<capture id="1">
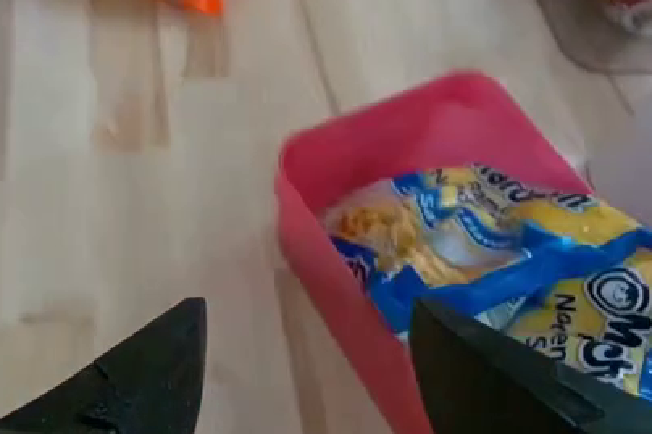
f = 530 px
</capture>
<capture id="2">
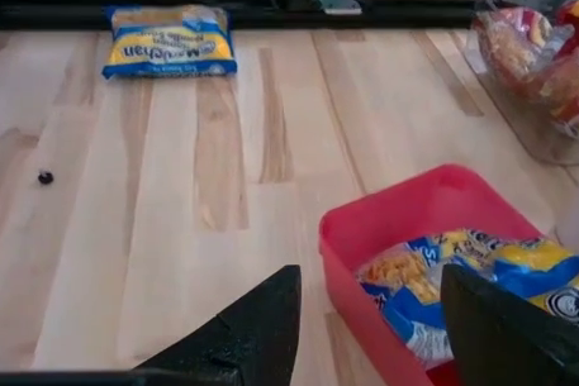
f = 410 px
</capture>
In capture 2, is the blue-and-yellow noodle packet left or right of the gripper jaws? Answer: Left.
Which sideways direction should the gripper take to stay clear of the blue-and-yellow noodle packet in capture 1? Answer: Left.
